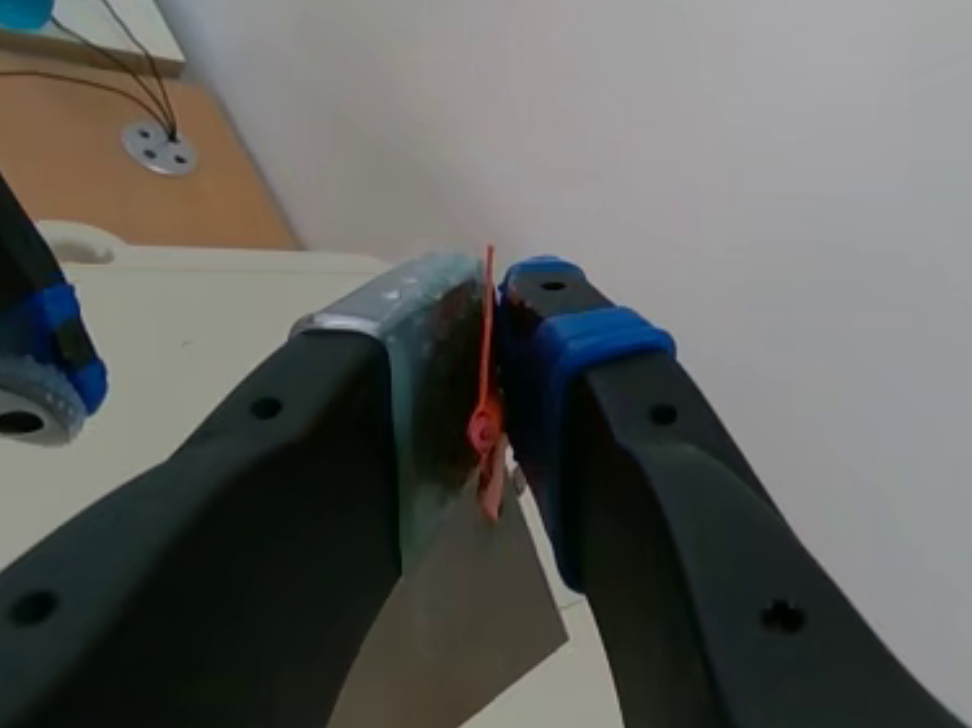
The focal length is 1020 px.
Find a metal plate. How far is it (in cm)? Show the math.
Location: (172, 159)
Endpoints: (123, 130), (193, 168)
Size in pixels = √((193 − 123)² + (168 − 130)²) = 80 px
True size ≈ 7.3 cm
Distance from the camera = focal length × true size ÷ size in pixels = 1020 × 7.3 ÷ 80 = 93.1 cm
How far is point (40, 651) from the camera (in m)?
0.06
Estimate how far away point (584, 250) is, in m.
0.79
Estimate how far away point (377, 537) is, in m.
0.10
